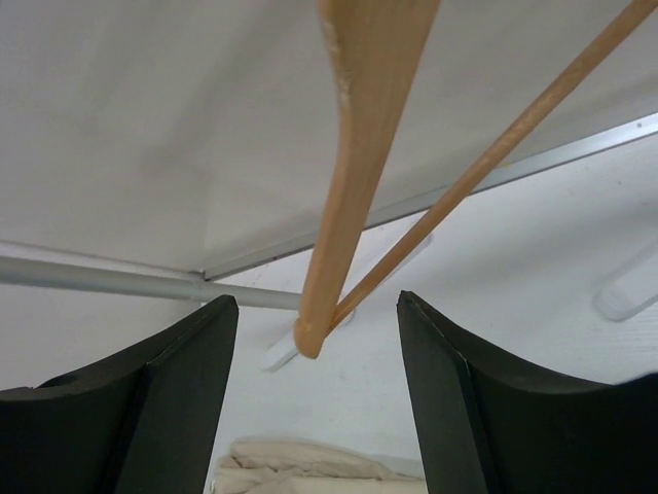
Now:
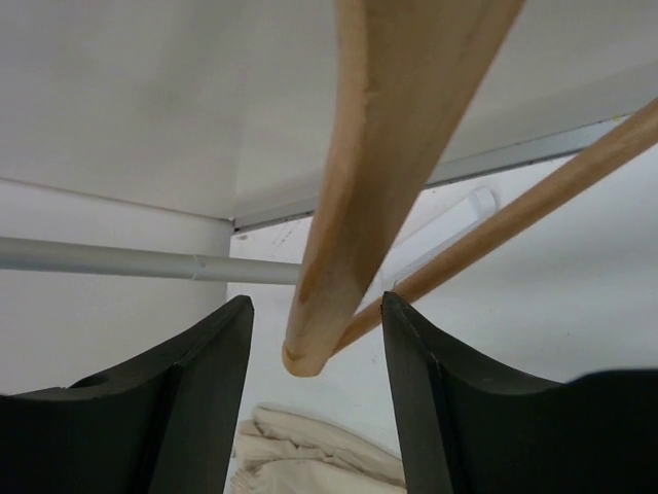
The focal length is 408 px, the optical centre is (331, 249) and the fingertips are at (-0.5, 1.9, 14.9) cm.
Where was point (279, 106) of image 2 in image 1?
[256, 163]
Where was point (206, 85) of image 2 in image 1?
[201, 148]
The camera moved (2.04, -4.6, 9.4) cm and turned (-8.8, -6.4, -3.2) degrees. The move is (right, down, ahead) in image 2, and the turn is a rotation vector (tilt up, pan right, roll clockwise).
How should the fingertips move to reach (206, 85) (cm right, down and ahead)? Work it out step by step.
In image 1: (201, 148)
Lens distortion: small
Without the rotation = (201, 148) rotated by (8.8, 6.4, 3.2) degrees = (252, 76)
Parallax in x = 252 − 206 = 46 px
Pixels from centre = 252 − 331 = -79 px
Depth = (focal length × move right − pixels from centre × move ahead) ÷ parallax = (408 × 2.04 − (-79) × 9.4) ÷ 46 = (832.32 − (-742.6)) ÷ 46 = 1574.92 ÷ 46 = 34.2 cm
Right of the camera = (x − centre x) × depth ÷ focal length = (206 − 331) × 34.2 ÷ 408 = -10.5 cm
Down from the camera = (y − centre y) × depth ÷ focal length = (85 − 249) × 34.2 ÷ 408 = -13.7 cm
Offset = (right, down, depth) − fingertips = (-10.5, -13.7, 34.2) − (-0.5, 1.9, 14.9) = (-10.0, -15.6, 19.3) cm
Is that point where the fingertips would close? no
